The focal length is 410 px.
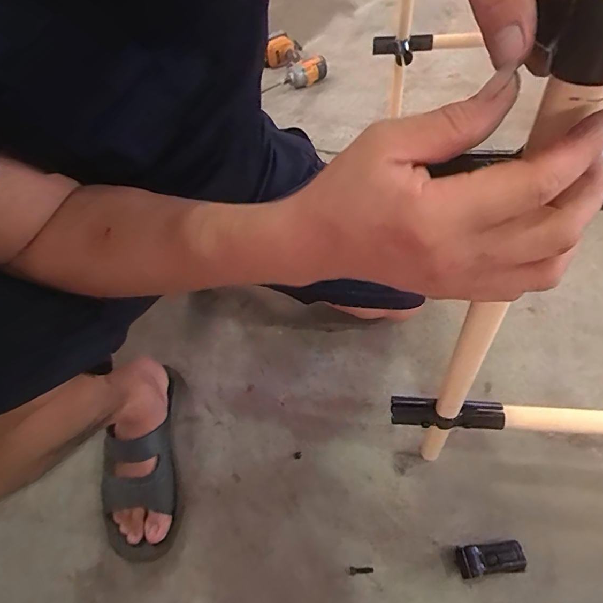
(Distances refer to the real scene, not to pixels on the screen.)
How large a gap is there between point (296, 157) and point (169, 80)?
27.9 cm

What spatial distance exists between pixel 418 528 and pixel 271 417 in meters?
0.269

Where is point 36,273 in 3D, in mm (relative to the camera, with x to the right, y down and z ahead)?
(-200, -22, 318)

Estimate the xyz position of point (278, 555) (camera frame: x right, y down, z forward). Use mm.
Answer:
(-31, 353, 578)

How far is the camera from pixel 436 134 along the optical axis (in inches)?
7.45

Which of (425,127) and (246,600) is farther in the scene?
(246,600)

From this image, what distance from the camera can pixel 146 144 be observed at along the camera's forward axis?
343mm

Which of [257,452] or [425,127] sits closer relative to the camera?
[425,127]

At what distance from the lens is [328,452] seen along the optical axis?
0.638 meters

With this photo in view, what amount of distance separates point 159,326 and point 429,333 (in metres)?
0.501

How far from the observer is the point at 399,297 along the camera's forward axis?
0.658 m

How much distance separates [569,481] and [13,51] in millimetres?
791

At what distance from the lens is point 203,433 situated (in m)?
0.674

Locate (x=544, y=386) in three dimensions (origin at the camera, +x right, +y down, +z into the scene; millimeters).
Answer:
(384, 133, 637)

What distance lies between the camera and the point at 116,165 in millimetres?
329

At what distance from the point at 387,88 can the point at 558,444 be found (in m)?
1.069

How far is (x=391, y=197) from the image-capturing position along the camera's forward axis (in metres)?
0.180

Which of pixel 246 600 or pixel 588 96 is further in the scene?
pixel 246 600

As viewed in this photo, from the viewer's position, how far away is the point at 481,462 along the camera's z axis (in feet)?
1.994

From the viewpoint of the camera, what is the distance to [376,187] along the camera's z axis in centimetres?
18.4

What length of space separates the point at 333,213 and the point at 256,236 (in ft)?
0.190

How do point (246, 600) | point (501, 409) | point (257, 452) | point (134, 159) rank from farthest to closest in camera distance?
1. point (257, 452)
2. point (246, 600)
3. point (501, 409)
4. point (134, 159)

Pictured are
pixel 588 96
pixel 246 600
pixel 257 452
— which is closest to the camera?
pixel 588 96
